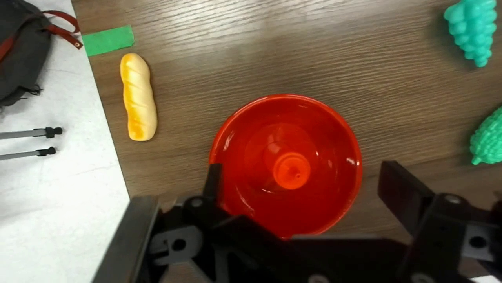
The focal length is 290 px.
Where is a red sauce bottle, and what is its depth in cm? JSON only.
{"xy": [291, 171], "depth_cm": 27.3}
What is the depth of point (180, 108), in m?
0.346
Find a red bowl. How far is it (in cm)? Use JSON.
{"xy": [331, 137], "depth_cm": 32.4}
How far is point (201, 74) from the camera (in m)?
0.339
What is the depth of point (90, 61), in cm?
33.8
